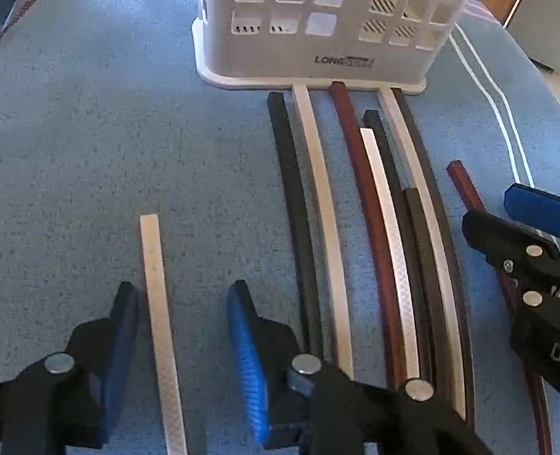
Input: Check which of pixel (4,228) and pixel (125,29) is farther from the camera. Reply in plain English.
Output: pixel (125,29)
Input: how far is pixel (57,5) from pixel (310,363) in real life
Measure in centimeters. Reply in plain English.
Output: It comes to 22.6 centimetres.
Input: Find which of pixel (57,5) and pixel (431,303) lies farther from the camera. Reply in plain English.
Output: Probably pixel (57,5).
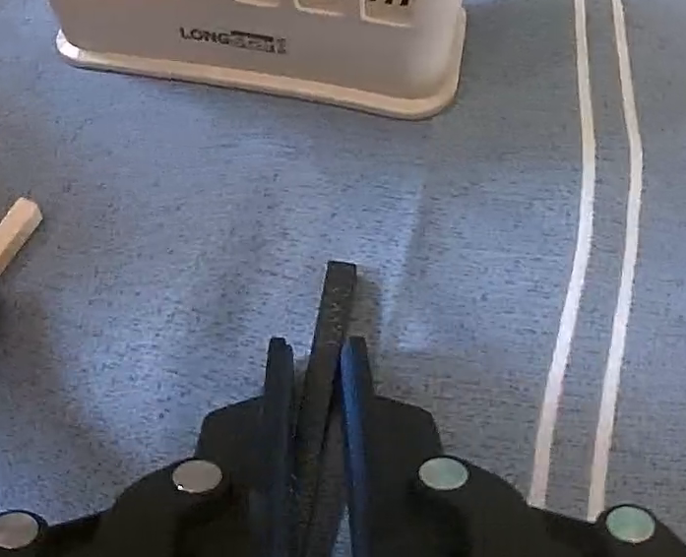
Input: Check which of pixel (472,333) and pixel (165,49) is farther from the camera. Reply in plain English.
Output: pixel (165,49)
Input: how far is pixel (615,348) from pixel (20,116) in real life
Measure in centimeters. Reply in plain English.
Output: It comes to 18.3 centimetres.
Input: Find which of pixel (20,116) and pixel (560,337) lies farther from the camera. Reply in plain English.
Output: Probably pixel (20,116).
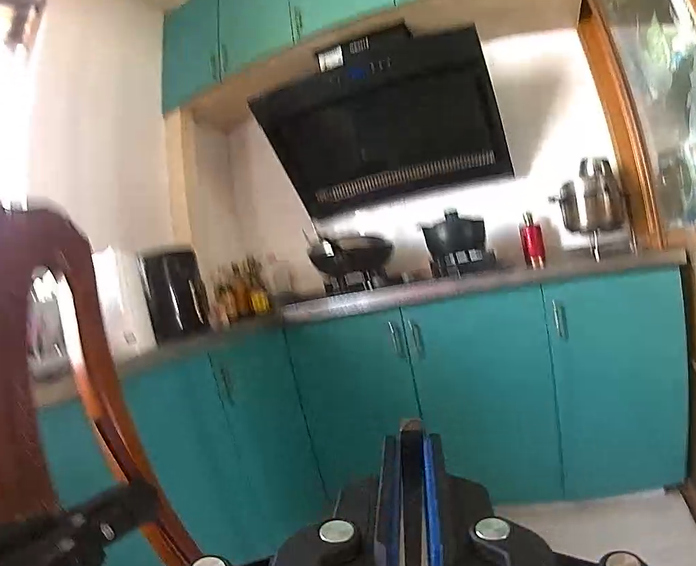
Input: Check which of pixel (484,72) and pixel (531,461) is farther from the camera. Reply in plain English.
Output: pixel (484,72)
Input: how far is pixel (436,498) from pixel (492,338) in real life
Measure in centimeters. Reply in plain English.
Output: It comes to 114.7 centimetres.
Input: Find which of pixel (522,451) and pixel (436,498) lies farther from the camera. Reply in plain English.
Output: Probably pixel (522,451).
